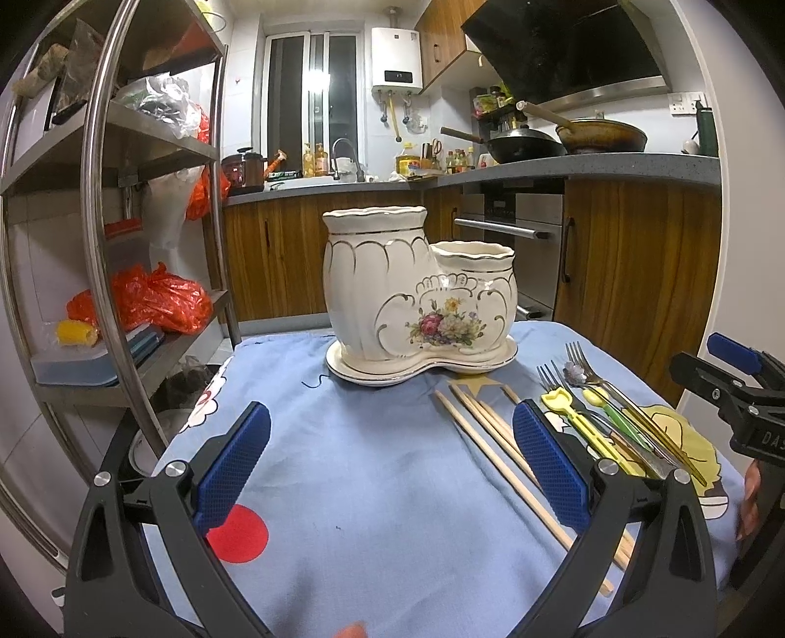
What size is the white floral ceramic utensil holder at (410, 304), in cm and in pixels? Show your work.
Actual size ≈ 13.4 cm
Edges: (415, 206), (425, 369)
Size in pixels = sqrt((425 - 415)^2 + (369 - 206)^2) = 163 px
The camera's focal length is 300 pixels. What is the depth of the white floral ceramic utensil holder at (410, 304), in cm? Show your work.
Distance from the camera = focal length * actual size / size in pixels = 300 * 13.4 / 163 = 24.7 cm
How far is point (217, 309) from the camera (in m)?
0.714
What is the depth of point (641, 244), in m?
0.381
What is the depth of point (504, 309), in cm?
23.8
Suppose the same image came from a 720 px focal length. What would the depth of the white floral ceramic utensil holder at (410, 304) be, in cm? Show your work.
Distance from the camera = focal length * actual size / size in pixels = 720 * 13.4 / 163 = 59.2 cm
